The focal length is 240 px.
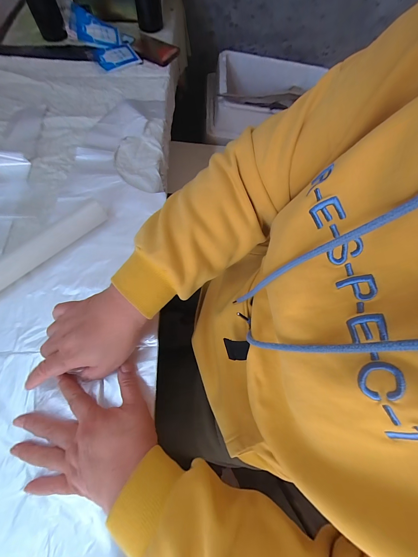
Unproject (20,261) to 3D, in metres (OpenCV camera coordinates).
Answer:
(-0.289, -0.027, 0.371)

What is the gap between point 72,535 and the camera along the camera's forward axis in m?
0.260

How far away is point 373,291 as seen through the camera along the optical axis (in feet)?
0.540

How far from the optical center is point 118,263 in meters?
0.379

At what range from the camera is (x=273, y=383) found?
9.44 inches

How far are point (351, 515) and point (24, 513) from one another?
332 millimetres

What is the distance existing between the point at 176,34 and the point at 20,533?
98.3 centimetres

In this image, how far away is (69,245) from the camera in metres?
0.386

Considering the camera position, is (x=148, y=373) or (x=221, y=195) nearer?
(x=221, y=195)

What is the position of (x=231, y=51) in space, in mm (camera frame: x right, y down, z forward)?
(70, -719, 764)

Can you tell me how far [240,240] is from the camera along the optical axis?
297 mm

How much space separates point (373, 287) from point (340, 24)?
107.9cm

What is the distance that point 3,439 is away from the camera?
28.9 cm

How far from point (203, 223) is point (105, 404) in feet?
0.842

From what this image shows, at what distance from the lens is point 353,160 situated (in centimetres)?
16.2

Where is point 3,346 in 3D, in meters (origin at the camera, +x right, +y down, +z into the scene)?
(-0.279, 0.092, 0.328)

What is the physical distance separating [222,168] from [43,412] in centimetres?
36.5

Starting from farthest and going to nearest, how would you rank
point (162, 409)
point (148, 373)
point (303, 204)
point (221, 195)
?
point (162, 409) → point (148, 373) → point (221, 195) → point (303, 204)

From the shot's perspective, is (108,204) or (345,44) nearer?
(108,204)

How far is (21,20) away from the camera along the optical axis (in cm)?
60.7

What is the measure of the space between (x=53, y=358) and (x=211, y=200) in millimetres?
256

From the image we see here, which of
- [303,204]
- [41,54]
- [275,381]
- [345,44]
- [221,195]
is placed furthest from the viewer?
[345,44]

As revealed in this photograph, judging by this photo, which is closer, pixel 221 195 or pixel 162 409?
pixel 221 195
